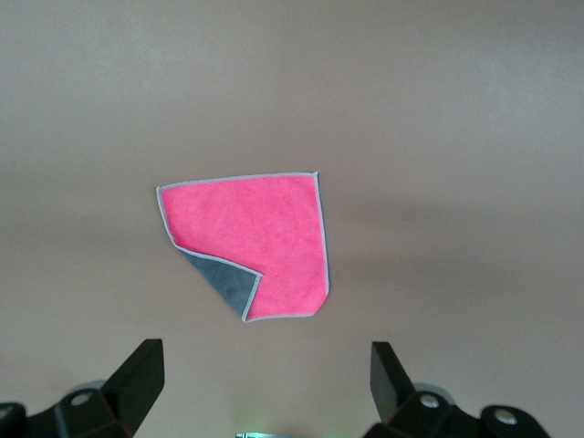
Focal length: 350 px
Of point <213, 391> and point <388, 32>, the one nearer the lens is point <388, 32>.
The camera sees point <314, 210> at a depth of 53.6 cm.
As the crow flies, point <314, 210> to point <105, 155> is 31.8 cm.
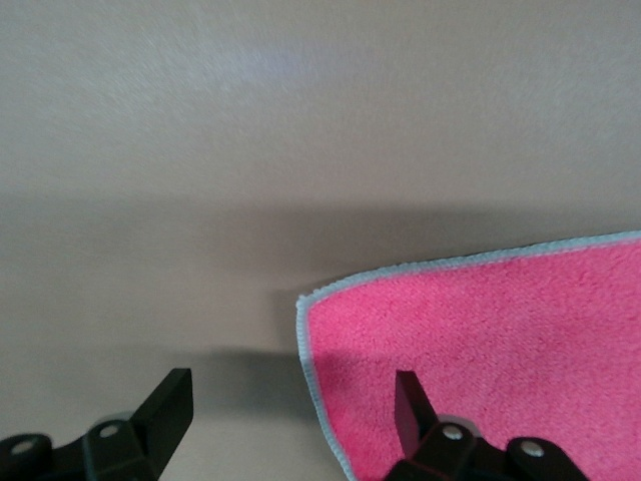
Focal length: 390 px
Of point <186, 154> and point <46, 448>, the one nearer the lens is point <46, 448>.
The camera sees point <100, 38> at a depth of 15.0 cm.
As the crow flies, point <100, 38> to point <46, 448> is 14.3 cm.
